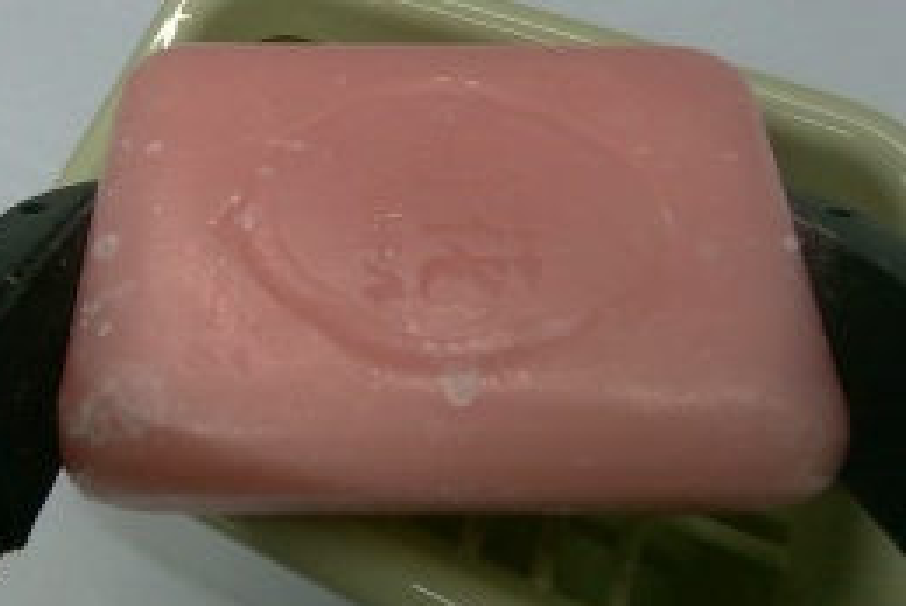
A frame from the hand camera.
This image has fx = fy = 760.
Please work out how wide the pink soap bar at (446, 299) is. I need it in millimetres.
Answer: 48 mm
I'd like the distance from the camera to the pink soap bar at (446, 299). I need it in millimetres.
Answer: 72 mm
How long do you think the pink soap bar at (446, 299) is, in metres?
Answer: 0.071 m
